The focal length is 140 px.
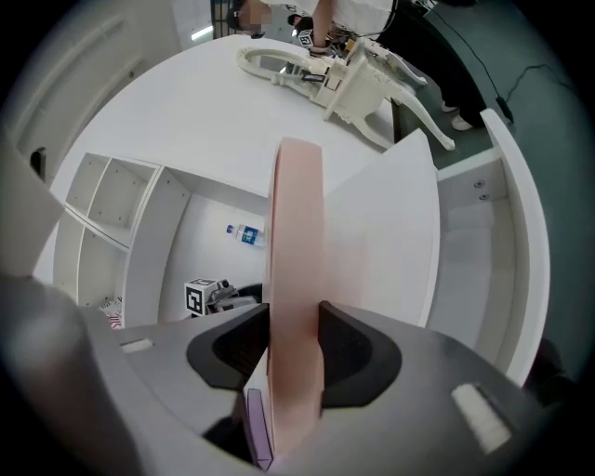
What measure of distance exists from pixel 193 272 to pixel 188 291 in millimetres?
400

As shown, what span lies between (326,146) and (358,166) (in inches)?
9.60

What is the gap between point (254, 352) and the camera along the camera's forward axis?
8.1 cm

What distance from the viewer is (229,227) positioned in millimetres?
496

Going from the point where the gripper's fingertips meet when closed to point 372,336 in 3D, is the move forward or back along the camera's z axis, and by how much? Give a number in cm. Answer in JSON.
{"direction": "back", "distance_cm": 5.1}

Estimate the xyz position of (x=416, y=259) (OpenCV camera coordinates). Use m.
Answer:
(0.095, 0.019, 0.091)

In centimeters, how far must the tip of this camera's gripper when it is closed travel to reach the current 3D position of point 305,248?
4.5

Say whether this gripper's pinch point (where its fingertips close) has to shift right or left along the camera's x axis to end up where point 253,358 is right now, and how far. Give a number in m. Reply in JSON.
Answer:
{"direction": "left", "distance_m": 0.024}

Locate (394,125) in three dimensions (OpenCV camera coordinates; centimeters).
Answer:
(97.8, -110.6, 101.0)

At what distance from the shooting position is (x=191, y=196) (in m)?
0.565

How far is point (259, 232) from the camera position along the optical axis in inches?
20.36

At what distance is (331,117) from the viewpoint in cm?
79.2

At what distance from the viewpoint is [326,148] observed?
2.486 feet

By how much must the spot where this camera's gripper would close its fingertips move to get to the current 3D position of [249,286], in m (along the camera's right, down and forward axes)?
(-0.111, 0.075, 0.226)

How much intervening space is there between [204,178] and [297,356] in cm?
47.6

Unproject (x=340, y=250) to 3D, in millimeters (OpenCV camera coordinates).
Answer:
(65, 22, 201)

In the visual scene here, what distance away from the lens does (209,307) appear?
23.4 centimetres

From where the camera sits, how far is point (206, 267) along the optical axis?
57.1 centimetres

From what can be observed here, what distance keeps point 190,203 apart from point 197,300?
529mm

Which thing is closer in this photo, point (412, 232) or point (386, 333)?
point (386, 333)

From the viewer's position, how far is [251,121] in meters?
0.641

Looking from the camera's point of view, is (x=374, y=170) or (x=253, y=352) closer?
(x=253, y=352)

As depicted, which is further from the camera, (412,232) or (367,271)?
(367,271)

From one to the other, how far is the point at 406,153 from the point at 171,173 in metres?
0.624

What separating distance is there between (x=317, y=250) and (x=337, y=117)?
1.135 m

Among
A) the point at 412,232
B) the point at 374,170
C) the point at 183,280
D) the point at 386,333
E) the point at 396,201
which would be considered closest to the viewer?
the point at 386,333

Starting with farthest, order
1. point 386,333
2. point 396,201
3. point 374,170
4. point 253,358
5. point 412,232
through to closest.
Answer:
1. point 374,170
2. point 396,201
3. point 412,232
4. point 253,358
5. point 386,333
